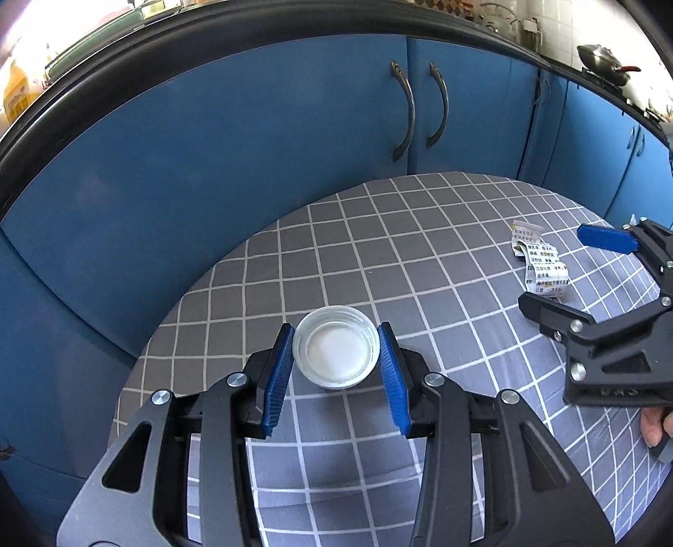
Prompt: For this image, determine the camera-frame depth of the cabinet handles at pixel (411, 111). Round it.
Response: 22cm

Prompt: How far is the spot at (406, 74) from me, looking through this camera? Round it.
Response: 20cm

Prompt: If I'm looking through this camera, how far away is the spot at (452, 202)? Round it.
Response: 21cm

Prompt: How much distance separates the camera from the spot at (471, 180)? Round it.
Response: 23cm

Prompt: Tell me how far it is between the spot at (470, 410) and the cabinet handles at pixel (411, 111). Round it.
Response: 25cm

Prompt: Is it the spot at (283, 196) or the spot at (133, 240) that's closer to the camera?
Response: The spot at (133, 240)

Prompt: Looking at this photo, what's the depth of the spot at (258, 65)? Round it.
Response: 12cm

